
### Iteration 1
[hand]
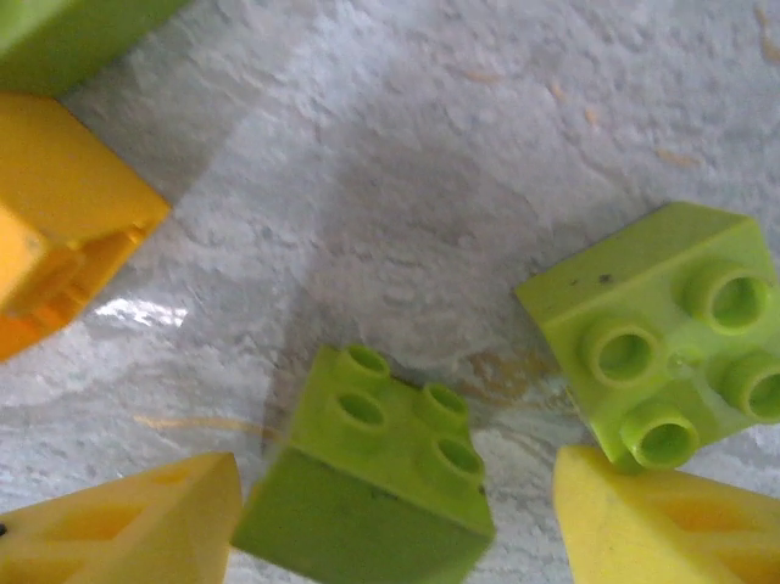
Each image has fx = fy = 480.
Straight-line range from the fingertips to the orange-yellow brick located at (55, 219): 3 inches.

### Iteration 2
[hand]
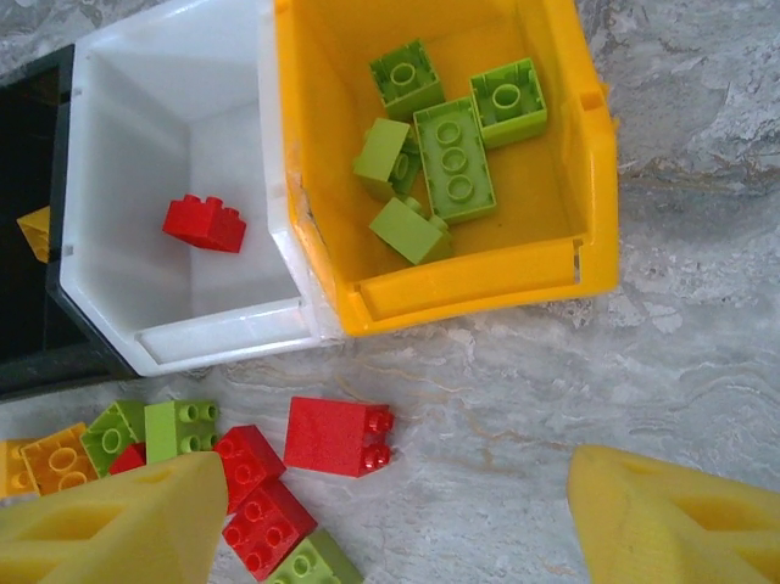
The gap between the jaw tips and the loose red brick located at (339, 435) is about 5 inches.

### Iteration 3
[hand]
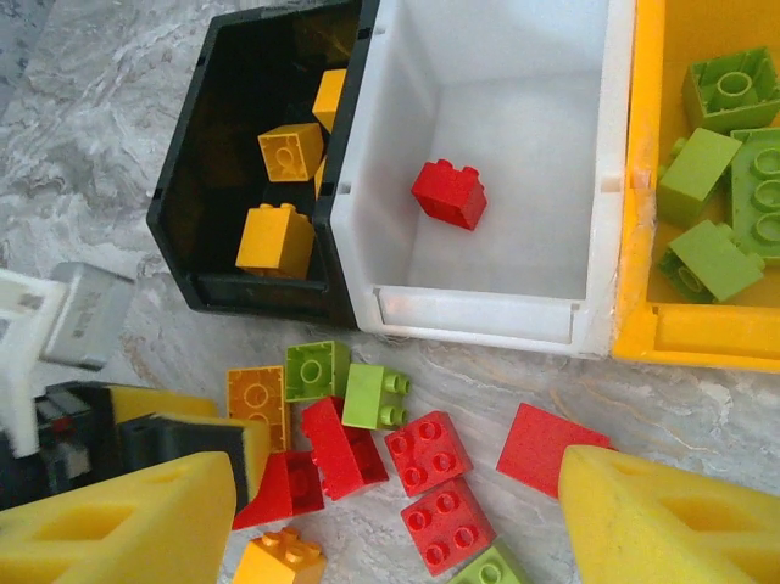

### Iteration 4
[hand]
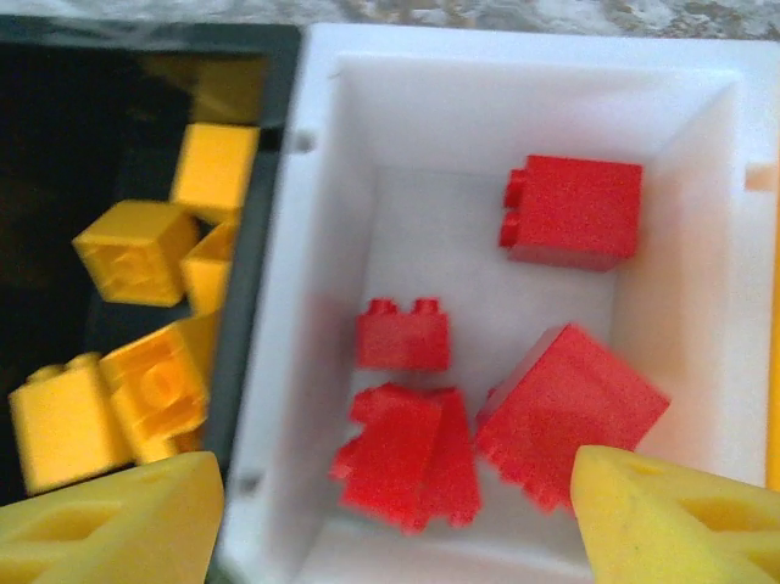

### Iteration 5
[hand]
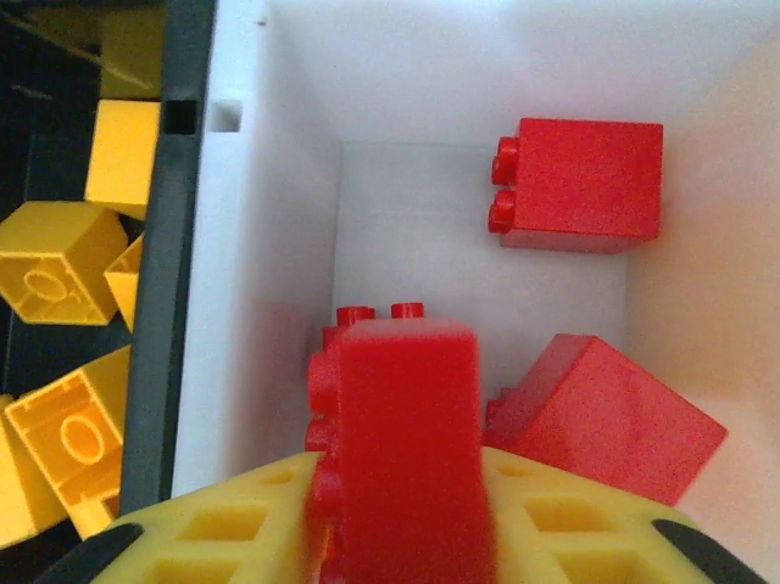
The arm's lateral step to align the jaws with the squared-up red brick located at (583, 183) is 2 inches right.
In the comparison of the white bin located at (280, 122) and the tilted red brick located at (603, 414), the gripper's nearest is the tilted red brick.
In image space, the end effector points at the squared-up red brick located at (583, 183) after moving up.

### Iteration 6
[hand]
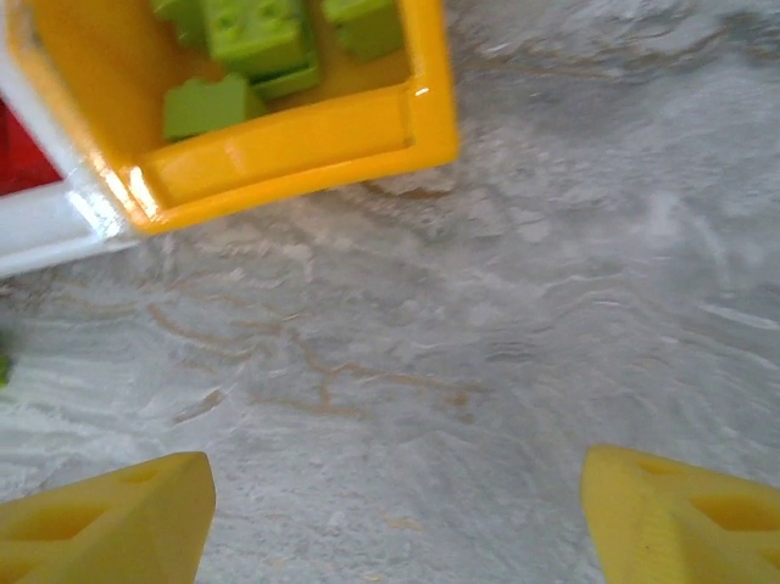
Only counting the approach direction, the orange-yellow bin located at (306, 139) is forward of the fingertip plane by 4 inches.
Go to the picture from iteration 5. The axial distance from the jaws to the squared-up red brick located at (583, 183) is 2 inches.
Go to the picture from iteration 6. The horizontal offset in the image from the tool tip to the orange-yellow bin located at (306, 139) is 1 inch left.
